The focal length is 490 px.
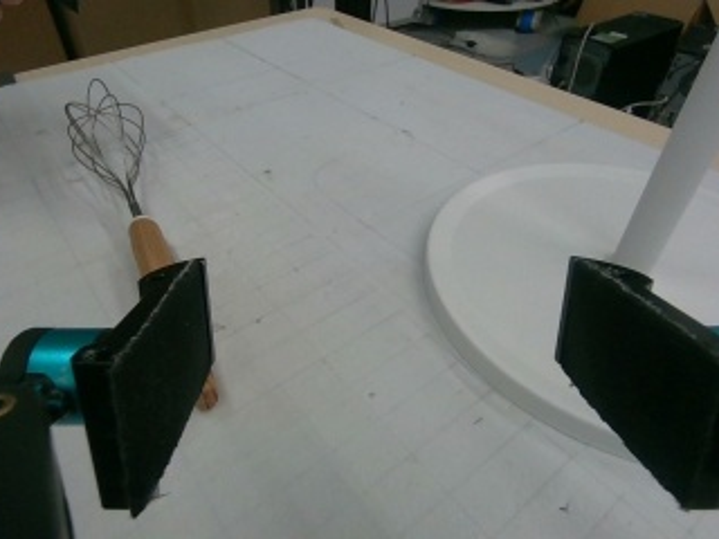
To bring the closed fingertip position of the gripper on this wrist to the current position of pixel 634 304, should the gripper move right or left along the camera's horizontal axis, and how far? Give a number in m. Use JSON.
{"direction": "right", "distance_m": 0.043}

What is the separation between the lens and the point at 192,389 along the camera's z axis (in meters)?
0.090

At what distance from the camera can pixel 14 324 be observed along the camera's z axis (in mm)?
235

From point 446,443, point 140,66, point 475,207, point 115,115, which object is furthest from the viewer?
point 140,66

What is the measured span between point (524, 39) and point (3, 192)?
2610 mm

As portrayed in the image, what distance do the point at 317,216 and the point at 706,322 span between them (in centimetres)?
20.4

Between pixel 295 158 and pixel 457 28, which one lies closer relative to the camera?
pixel 295 158

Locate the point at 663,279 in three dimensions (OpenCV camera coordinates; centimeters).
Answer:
(14.7, 0.5, 24.4)

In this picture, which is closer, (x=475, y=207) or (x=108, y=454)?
(x=108, y=454)

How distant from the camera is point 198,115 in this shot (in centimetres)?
41.5

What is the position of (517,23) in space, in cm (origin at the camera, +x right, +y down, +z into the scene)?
(79.7, -124.3, 250.2)

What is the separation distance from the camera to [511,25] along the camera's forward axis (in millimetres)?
2580

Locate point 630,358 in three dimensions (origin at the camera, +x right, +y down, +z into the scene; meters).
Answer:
(0.046, 0.015, 0.084)

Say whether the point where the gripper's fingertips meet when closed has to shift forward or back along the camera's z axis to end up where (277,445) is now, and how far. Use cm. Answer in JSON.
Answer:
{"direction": "forward", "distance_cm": 7.6}

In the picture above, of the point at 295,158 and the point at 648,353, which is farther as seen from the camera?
the point at 295,158

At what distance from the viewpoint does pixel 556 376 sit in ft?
0.656

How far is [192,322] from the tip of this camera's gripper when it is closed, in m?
0.041

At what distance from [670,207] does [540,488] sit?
0.135 meters

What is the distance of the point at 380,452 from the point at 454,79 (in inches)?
15.33

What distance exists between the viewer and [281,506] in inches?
6.74

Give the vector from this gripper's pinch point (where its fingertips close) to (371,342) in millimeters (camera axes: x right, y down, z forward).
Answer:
(3, 26, 116)

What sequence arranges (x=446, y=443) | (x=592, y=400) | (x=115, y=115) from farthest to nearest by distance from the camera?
(x=115, y=115) > (x=446, y=443) > (x=592, y=400)

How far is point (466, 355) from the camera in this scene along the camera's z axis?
220 millimetres

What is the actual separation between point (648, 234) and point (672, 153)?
39 mm

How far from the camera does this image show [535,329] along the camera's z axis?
0.717 ft

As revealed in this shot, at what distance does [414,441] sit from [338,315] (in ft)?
0.242

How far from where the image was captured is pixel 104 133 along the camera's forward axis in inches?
15.40
